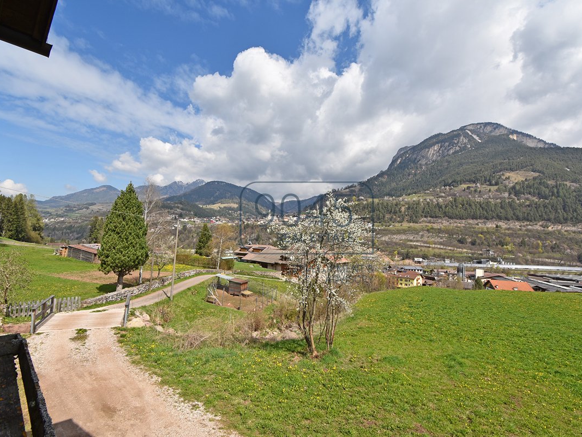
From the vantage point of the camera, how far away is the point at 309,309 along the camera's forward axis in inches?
520

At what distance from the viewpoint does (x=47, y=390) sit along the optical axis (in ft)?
30.1

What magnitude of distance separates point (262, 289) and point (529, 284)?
57735 mm

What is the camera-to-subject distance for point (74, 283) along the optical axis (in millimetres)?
27681

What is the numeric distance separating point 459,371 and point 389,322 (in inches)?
325

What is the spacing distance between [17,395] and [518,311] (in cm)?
3018

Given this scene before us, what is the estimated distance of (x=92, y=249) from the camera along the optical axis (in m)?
46.0

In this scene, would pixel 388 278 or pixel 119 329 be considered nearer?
pixel 119 329

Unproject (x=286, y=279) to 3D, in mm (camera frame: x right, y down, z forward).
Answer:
(-209, 3143, 14310)

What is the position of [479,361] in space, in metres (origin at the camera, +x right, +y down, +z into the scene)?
(9.21, 6.98, 13.46)

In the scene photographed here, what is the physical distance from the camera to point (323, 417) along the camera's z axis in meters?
8.56

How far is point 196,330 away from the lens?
52.5 ft

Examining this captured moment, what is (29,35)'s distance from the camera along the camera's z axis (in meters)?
3.64

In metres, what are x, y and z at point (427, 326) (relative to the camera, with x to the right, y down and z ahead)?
(9.57, 7.51, 19.31)

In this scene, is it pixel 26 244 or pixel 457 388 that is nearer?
pixel 457 388

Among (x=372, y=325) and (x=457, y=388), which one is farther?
(x=372, y=325)

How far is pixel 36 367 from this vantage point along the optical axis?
10716 millimetres

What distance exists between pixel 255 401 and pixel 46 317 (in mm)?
14778

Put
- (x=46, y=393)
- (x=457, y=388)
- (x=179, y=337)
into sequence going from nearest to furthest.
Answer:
1. (x=46, y=393)
2. (x=457, y=388)
3. (x=179, y=337)

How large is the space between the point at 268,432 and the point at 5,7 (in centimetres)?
996

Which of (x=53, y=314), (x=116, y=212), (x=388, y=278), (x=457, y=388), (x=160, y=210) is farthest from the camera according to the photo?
(x=388, y=278)

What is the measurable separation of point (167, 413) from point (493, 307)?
87.8ft

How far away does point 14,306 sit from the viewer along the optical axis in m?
16.2
